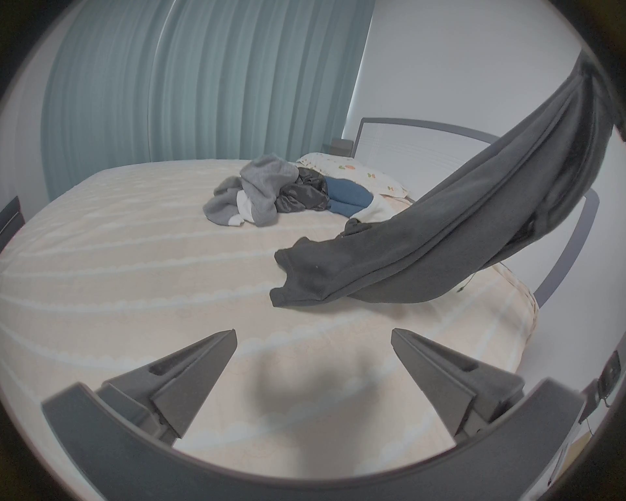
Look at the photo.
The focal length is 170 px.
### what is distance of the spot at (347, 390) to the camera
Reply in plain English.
The estimated depth of the spot at (347, 390) from the camera is 13.3 cm.

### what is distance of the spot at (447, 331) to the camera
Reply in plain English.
The estimated depth of the spot at (447, 331) from the camera is 20.1 cm.

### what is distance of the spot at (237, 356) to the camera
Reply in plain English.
The estimated depth of the spot at (237, 356) from the camera is 14.2 cm.

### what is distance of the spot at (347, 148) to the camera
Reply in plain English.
The estimated depth of the spot at (347, 148) from the camera is 125.9 cm.

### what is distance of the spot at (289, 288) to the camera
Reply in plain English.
The estimated depth of the spot at (289, 288) from the camera is 21.6 cm.

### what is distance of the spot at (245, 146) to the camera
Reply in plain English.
The estimated depth of the spot at (245, 146) from the camera is 121.7 cm.

